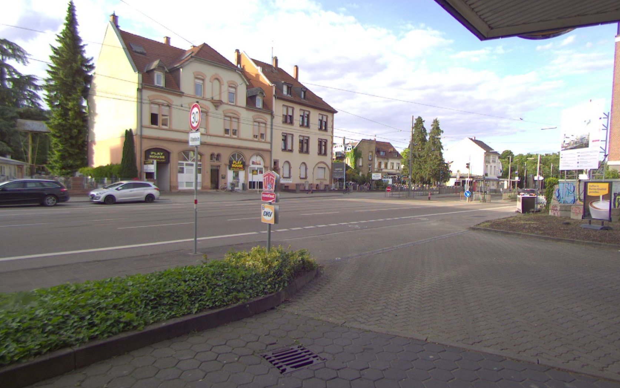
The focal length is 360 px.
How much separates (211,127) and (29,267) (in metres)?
33.3

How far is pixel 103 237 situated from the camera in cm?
1033

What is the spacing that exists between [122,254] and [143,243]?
3.67 ft

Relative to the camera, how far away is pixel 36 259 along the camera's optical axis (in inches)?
303

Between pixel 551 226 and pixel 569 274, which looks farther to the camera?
pixel 551 226

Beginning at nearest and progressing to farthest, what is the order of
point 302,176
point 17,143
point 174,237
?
1. point 174,237
2. point 302,176
3. point 17,143

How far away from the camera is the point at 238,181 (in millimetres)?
41712

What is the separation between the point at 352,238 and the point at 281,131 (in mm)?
36784

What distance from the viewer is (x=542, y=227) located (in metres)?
11.8

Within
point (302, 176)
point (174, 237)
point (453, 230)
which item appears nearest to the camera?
point (174, 237)

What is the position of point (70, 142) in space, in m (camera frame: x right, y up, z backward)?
(-26.25, 5.39, -40.66)

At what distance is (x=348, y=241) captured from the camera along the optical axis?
10.6m

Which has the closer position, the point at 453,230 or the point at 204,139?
the point at 453,230

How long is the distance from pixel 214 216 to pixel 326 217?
5.00m

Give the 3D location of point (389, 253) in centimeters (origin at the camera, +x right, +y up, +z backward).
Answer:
(192, -138, -876)

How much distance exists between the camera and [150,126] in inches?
1328

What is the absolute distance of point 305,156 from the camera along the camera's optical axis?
4969 centimetres

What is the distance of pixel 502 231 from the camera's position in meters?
12.1

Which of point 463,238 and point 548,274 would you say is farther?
point 463,238

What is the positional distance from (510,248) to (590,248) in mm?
1752

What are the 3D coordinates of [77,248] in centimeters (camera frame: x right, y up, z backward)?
(-559, -126, -886)

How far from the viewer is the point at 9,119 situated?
203 ft

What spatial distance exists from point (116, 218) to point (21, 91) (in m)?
77.0
